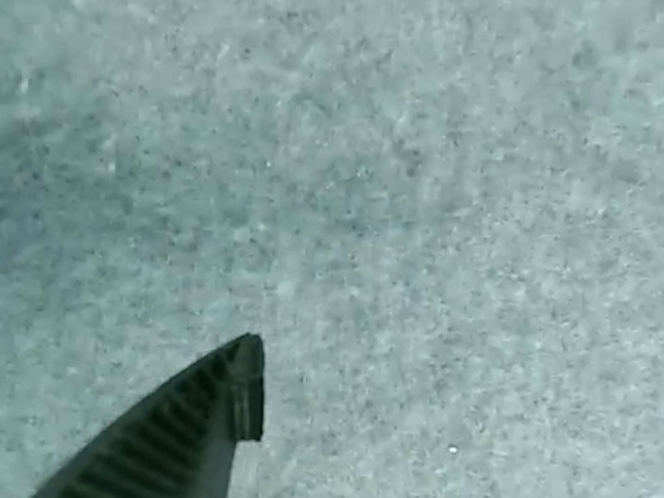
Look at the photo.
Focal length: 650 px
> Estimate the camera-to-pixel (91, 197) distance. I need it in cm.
18.8
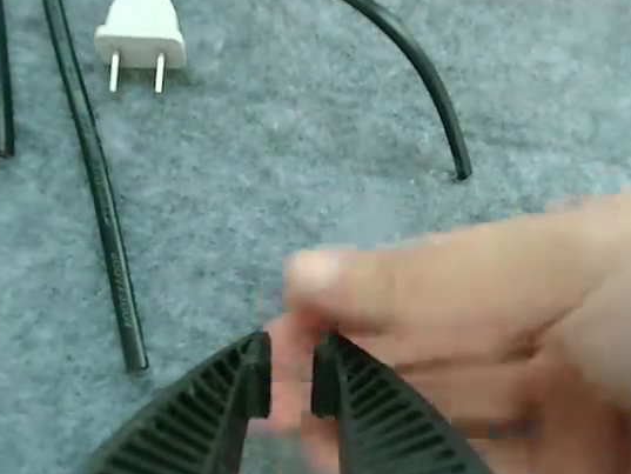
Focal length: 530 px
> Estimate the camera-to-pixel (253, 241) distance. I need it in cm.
14.8
